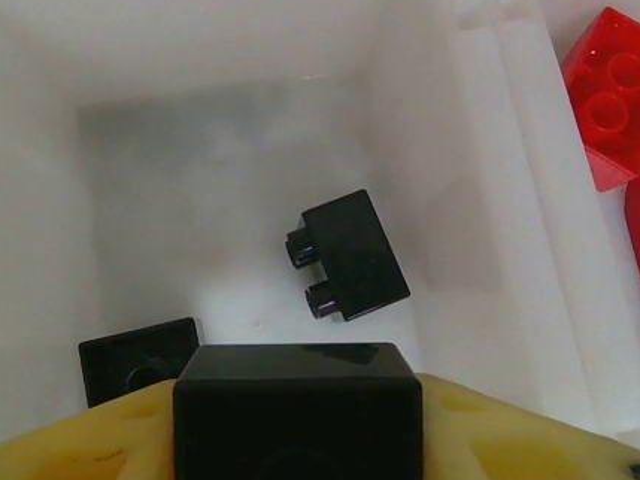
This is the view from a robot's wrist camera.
- the camera and the black lego located at (299, 462) less than 6.1 inches apart?
[a] Yes
[b] No
- [a] Yes
- From the camera's point of view, is the spot at (317, 394) more than 4 inches away?
[a] Yes
[b] No
- [b] No
- How much is the distance from the white tray located at (478, 0) to the black lego located at (299, 462)?
[a] 8.1 inches
[b] 34.8 inches
[c] 16.7 inches
[d] 3.9 inches
- [d] 3.9 inches
- What's the depth of the white tray located at (478, 0) in this frame?
[a] 4.8 inches
[b] 17.2 inches
[c] 9.1 inches
- [a] 4.8 inches
- Camera distance of the spot at (69, 216)?
[a] 6.5 inches
[b] 28.9 inches
[c] 3.1 inches
[d] 13.7 inches
- [a] 6.5 inches
- Report the point-to-point distance between the spot at (387, 203) and the spot at (418, 112).
[a] 1.9 inches
[b] 4.0 inches
- [a] 1.9 inches
- What is the distance between the camera and the spot at (387, 203)?
[a] 7.6 inches
[b] 3.5 inches
- [a] 7.6 inches
